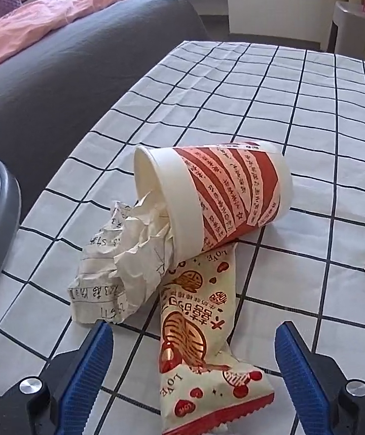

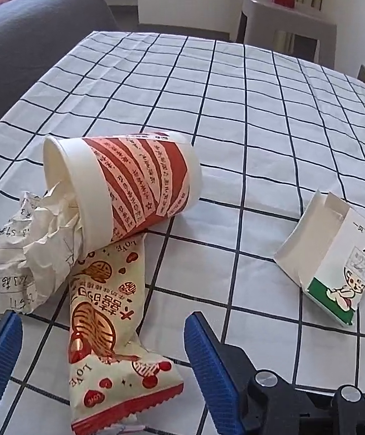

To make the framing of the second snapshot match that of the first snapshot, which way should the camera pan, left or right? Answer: Left.
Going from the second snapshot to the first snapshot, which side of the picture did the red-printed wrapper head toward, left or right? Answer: Right.
